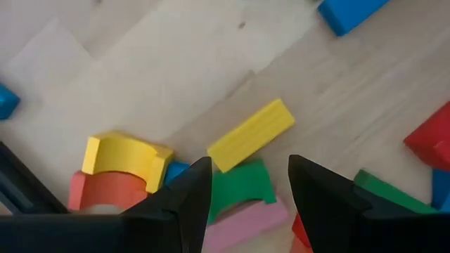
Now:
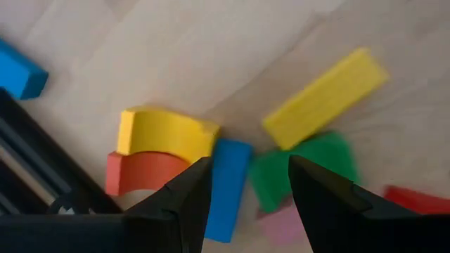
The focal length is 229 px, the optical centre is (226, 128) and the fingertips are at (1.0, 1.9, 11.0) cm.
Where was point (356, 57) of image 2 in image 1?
[275, 104]
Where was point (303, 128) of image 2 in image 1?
[237, 156]
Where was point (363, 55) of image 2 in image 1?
[280, 103]
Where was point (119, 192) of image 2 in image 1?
[80, 207]
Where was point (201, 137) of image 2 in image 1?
[157, 160]
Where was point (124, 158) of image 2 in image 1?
[87, 177]
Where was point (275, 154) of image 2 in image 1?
[218, 175]
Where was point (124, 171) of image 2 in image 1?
[86, 189]
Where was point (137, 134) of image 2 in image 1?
[101, 157]
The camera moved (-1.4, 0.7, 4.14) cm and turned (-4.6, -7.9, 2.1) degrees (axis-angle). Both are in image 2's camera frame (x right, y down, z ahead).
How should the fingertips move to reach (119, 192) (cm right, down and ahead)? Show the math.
In image 1: (80, 207)
Lens distortion: small
With the camera's turn undone = (80, 207) rotated by (4.6, 7.9, -2.1) degrees = (126, 186)
Disparity in x = 126 - 119 = 7 px, too small to triangulate
Estimated depth ≈ 15.1 cm
Right of the camera = (x - centre x) · depth / focal length = (119 - 226) · 15.1 / 229 = -7.1 cm
Down from the camera = (y - centre y) · depth / focal length = (192 - 128) · 15.1 / 229 = 4.2 cm
Offset = (right, down, depth) - fingertips = (-7.1, 4.2, 15.1) - (1.0, 1.9, 11.0) = (-8.1, 2.3, 4.1) cm
If I closed now, would that point be between the fingertips? no
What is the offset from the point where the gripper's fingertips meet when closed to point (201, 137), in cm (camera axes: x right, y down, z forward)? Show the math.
In image 1: (157, 160)
Lens distortion: small
With the camera's turn undone = (157, 160) rotated by (4.6, 7.9, -2.1) degrees = (192, 143)
Disparity in x = 192 - 201 = -9 px, too small to triangulate
Estimated depth ≈ 14.6 cm
Right of the camera = (x - centre x) · depth / focal length = (201 - 226) · 14.6 / 229 = -1.6 cm
Down from the camera = (y - centre y) · depth / focal length = (137 - 128) · 14.6 / 229 = 0.6 cm
Offset = (right, down, depth) - fingertips = (-1.6, 0.6, 14.6) - (1.0, 1.9, 11.0) = (-2.6, -1.3, 3.6) cm
If I closed now, would that point be between the fingertips? no
